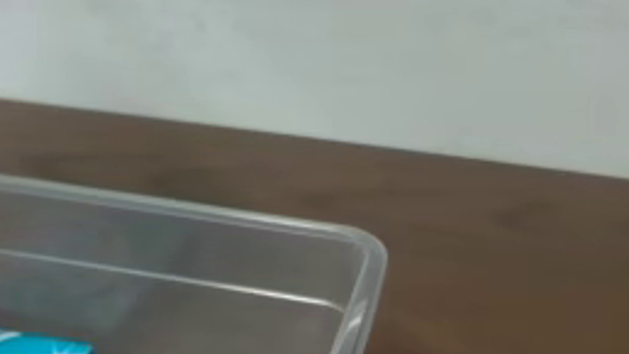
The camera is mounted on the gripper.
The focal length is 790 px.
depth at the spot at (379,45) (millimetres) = 590
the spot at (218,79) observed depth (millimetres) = 633
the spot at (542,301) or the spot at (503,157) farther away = spot at (503,157)
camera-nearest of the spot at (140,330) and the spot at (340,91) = spot at (140,330)
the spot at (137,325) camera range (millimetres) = 344
